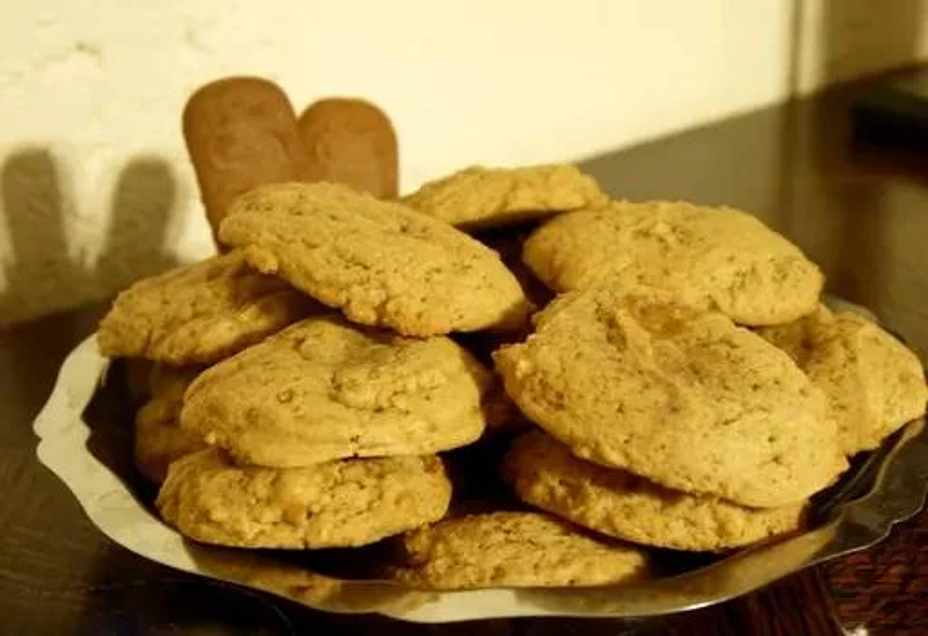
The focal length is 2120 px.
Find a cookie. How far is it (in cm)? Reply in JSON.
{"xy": [673, 395], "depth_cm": 42.0}
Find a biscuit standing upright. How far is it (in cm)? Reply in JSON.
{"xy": [241, 140], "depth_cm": 56.4}
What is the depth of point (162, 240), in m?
0.67
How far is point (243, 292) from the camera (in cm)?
47.7
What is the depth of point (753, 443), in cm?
41.7
